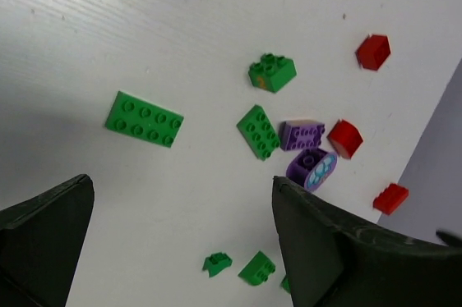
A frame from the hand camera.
Test item: indicate whether the green lego at (x=136, y=118) is located left or right of the gripper. left
For alignment with the red lego at (x=344, y=137), is a left correction of the hand required? No.
How far ahead along the tool axis is the red lego at (x=344, y=137) from the TCP? Give it in inches. Digits only. 8
gripper pushed 2 inches where it points... still short of the green lego at (x=136, y=118)? Yes.
